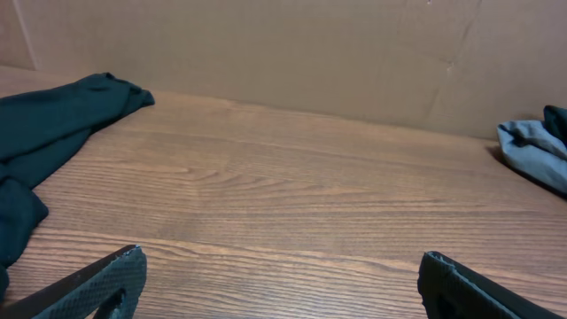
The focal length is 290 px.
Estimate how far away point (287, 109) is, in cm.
61.6
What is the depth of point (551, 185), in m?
0.506
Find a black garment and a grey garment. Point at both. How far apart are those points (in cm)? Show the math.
Black garment: pixel (50, 118), depth ≈ 38.0 cm
Grey garment: pixel (534, 150), depth ≈ 53.8 cm
Difference across the image ≈ 78.7 cm
Depth difference = 53.8 - 38.0 = 15.8 cm
Straight-line distance = √(difference across the image² + depth difference²) = √(78.7² + 15.8²) = 80.3 cm
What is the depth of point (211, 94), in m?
0.597
